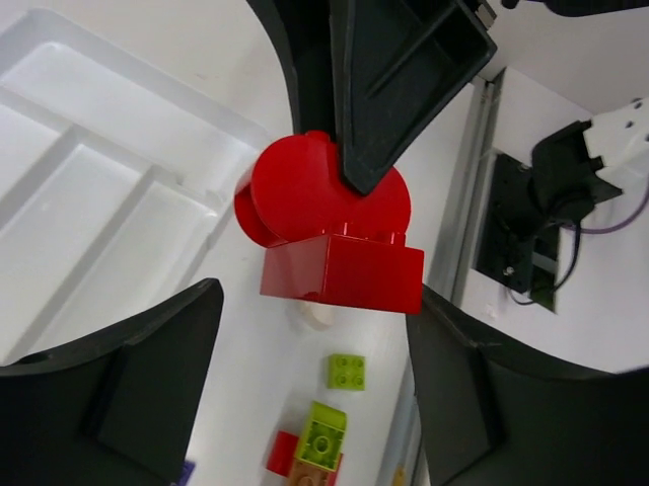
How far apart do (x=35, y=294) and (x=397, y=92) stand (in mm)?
339

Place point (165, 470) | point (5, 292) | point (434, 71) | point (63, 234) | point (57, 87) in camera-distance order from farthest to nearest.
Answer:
point (57, 87) → point (63, 234) → point (5, 292) → point (434, 71) → point (165, 470)

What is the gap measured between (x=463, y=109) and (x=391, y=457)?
480 millimetres

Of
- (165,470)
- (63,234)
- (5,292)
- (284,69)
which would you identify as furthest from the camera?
(63,234)

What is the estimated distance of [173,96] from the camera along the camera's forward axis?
17.02 inches

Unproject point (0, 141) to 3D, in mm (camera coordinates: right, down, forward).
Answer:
(-303, -99, 368)

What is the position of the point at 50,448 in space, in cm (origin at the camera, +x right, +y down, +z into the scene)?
(-4.3, 3.2, 6.2)

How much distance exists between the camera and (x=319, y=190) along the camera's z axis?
0.140 meters

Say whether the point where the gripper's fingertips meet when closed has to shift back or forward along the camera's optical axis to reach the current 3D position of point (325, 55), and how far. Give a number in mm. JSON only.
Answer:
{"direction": "forward", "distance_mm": 35}

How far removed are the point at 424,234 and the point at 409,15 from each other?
0.347 metres

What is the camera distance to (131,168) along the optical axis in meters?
0.395

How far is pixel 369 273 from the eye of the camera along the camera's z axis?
10.9 cm

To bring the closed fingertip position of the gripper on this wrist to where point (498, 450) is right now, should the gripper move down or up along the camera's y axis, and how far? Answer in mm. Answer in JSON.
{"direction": "down", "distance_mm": 19}

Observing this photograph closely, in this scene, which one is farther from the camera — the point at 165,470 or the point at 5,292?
the point at 5,292

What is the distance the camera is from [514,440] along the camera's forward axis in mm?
63

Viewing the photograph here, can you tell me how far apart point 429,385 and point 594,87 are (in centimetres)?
72.1

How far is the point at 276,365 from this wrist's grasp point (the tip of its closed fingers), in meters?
0.245

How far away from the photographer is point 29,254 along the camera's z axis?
1.116ft

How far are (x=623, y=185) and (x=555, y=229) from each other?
0.162 meters

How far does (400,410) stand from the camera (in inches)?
15.47

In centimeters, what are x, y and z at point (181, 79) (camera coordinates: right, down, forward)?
(-16.6, -19.3, 45.6)

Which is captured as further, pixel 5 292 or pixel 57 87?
pixel 57 87

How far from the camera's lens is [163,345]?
0.321ft

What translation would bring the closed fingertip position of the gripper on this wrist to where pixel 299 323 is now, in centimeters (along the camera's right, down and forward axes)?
(-1.9, 5.9, 24.4)

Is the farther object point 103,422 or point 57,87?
point 57,87

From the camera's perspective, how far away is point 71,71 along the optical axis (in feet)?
1.367
